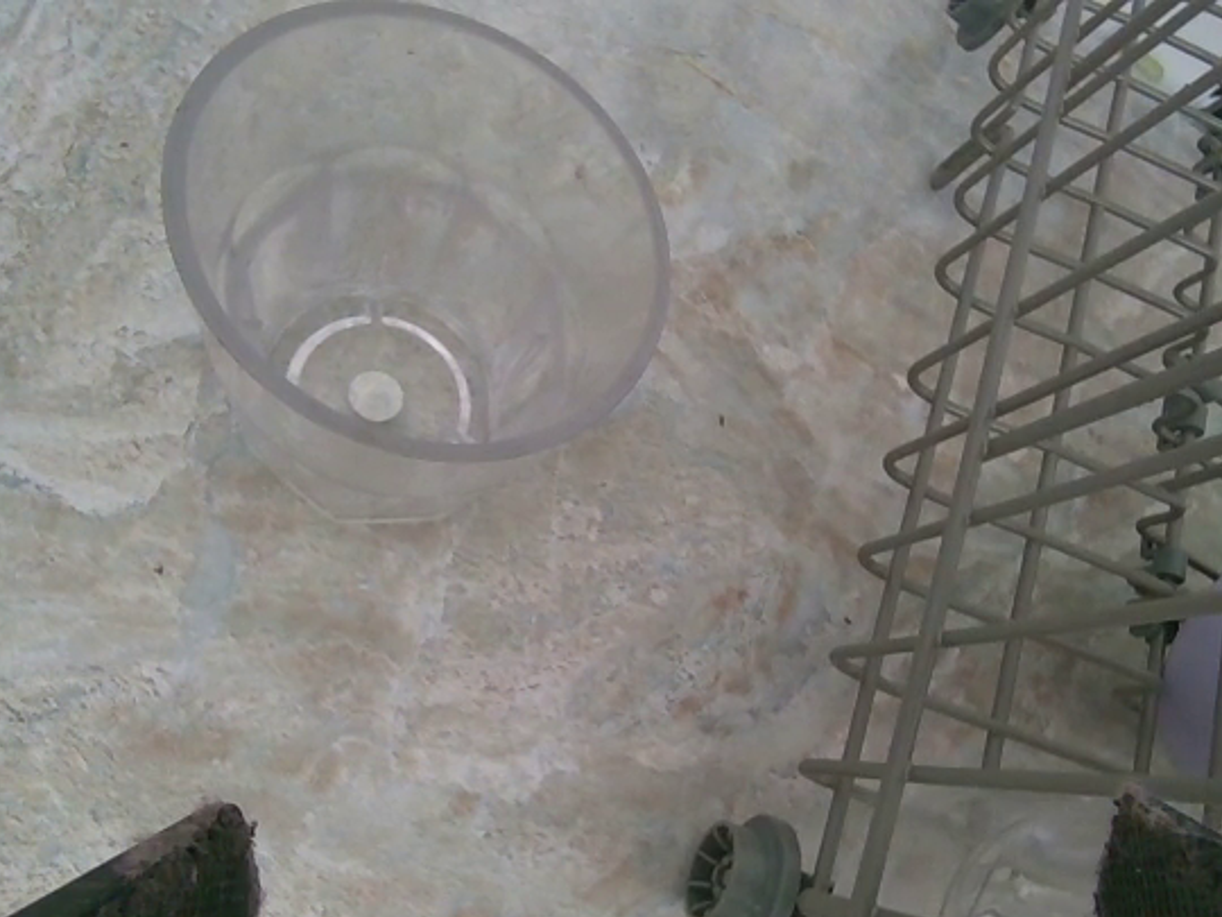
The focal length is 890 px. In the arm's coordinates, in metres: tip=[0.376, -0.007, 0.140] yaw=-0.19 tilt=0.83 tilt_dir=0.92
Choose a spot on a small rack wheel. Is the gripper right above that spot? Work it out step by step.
Small rack wheel: pixel (743, 888)
Where the gripper would land: (434, 809)
Error right in the image ≈ 0.069 m
Error up in the image ≈ -0.019 m
Image right, in the arm's axes = (cos(yaw), sin(yaw)) = (cos(-0.19), sin(-0.19)) = (0.982, -0.189)
Image up, in the arm's axes = (-sin(yaw), cos(yaw)) = (0.189, 0.982)
Move = error right × image right + error up × image up = 0.069 × (0.982, -0.189) + (-0.019) × (0.189, 0.982) = (0.064, -0.032) m
Target = tip + move = (0.376, -0.007) + (0.064, -0.032) = (0.440, -0.039) m
Length of the move = √(0.064² + (-0.032)²) = 0.072 m
Lined up (within 0.02 m)? 0.072 ≥ 0.02, so no
